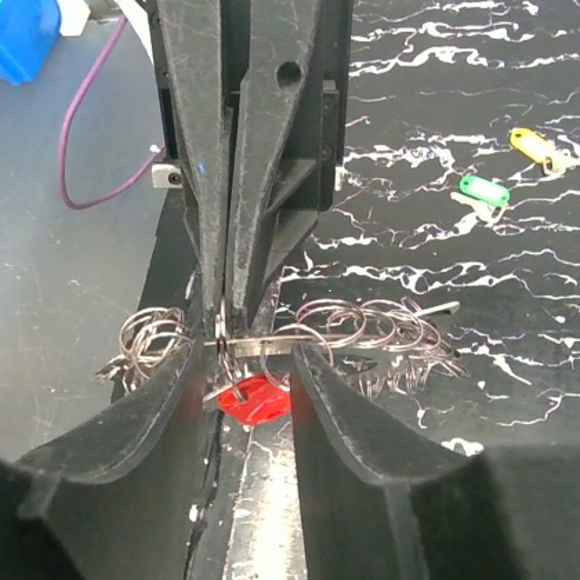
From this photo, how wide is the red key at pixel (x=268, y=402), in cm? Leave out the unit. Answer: 1.7
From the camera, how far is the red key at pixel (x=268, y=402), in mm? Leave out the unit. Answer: 165
